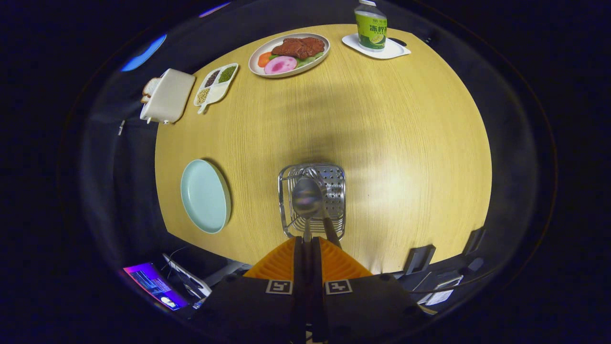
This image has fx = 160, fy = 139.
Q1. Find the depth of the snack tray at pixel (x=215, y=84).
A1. 317 mm

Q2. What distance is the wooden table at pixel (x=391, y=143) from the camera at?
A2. 229 mm

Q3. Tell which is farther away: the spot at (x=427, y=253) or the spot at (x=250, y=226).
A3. the spot at (x=250, y=226)

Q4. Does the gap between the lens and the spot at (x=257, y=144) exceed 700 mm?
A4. no

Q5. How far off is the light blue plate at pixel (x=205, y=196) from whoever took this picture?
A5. 345 mm

